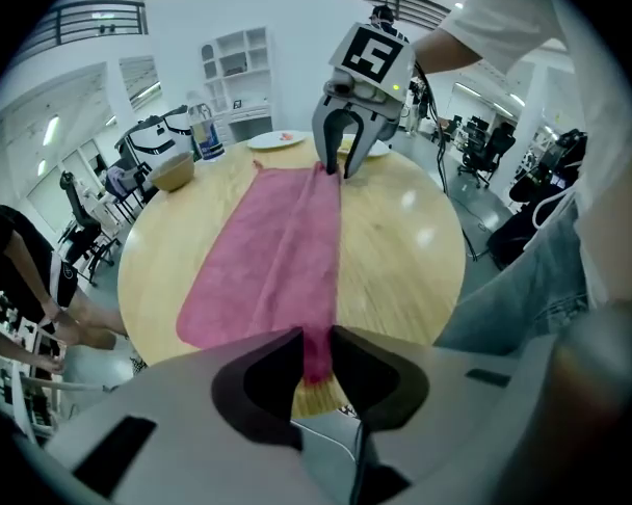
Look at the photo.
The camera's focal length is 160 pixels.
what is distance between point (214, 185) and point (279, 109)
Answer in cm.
Approx. 251.9 centimetres.
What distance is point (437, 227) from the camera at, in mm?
Approx. 173 millimetres.
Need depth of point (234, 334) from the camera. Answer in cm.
Approx. 11.8 centimetres.
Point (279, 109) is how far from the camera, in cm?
Approx. 177.7 centimetres.
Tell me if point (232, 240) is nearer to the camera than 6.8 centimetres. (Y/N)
N.
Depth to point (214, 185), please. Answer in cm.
Approx. 23.8 centimetres.
